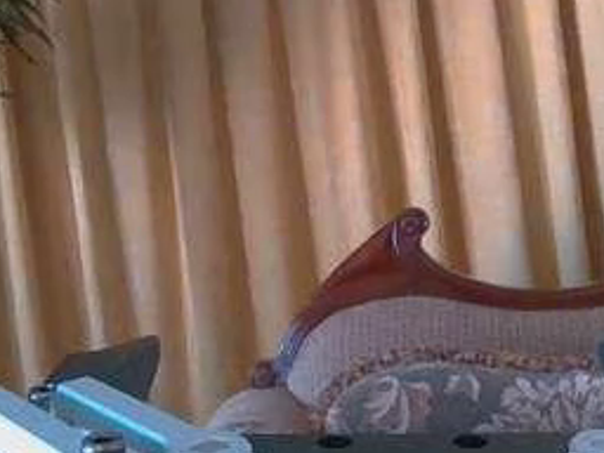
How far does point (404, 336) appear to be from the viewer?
168.5cm

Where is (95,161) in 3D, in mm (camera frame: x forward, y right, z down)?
(2404, -530, -171)

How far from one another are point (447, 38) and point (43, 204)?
111.9 centimetres

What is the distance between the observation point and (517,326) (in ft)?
5.593

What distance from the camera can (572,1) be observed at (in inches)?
87.33

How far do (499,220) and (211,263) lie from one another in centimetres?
73.9

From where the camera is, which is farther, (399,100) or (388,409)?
(399,100)

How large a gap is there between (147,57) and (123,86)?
0.313ft

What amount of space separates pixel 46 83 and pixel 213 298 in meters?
0.705

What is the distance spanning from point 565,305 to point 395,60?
32.54 inches

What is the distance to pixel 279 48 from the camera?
2.325m

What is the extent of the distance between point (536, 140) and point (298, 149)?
59.5cm

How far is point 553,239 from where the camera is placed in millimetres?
2282

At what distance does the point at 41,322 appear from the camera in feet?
8.051

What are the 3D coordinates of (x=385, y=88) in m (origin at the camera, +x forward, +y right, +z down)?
(2.309, 0.210, -0.349)

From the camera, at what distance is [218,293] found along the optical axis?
2.432 m

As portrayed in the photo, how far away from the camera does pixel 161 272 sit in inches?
95.99

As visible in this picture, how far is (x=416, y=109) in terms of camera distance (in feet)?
7.474

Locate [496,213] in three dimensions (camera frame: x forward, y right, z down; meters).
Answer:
(2.276, 0.478, -0.035)
